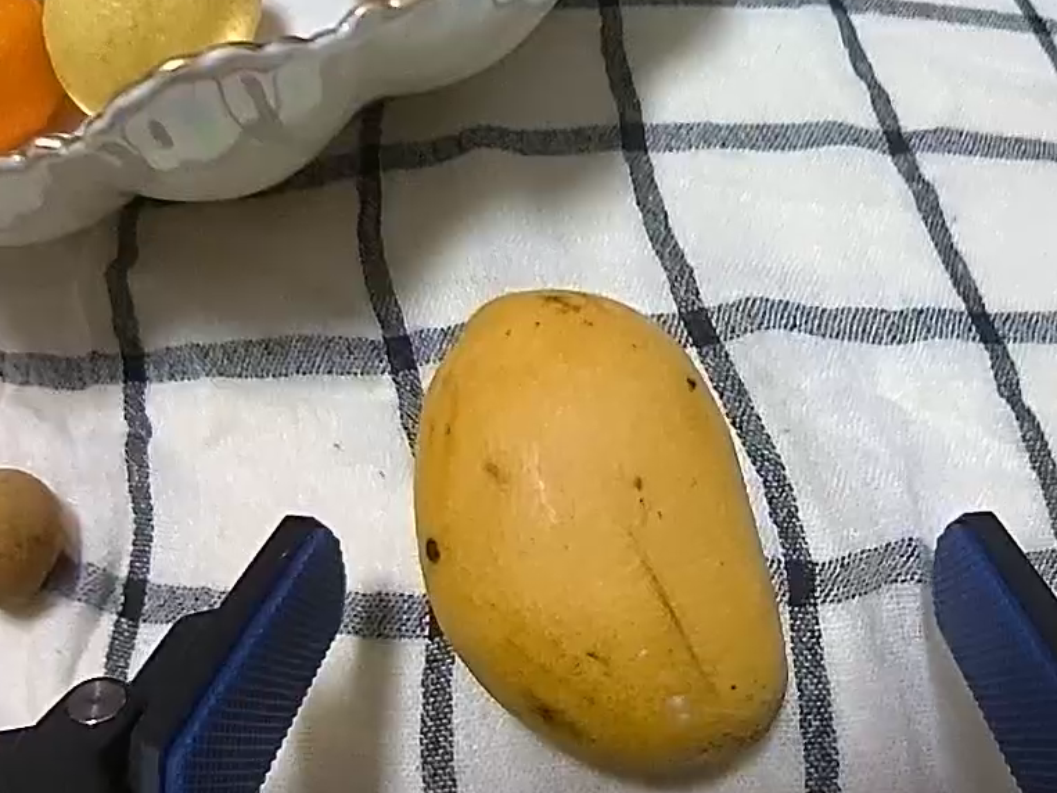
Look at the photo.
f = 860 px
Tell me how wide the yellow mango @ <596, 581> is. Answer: approx. 4.7 centimetres
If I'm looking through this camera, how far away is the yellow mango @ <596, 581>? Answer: approx. 10.6 centimetres
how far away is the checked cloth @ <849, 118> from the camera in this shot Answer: approx. 19.7 centimetres
